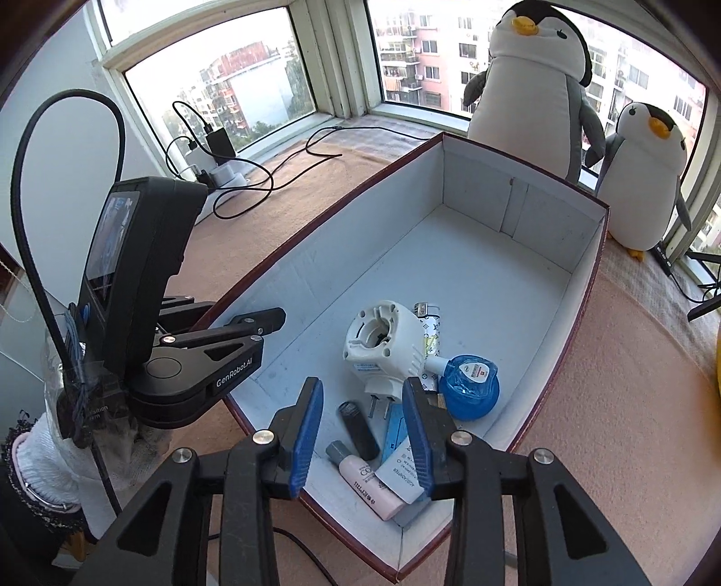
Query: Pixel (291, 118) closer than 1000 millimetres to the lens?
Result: yep
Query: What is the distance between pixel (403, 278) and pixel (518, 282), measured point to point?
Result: about 121 millimetres
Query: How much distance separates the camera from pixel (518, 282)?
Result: about 251 millimetres
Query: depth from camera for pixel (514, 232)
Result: about 271 millimetres
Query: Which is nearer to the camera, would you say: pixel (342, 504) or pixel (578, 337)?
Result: pixel (342, 504)
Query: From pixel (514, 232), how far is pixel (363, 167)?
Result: about 256 millimetres
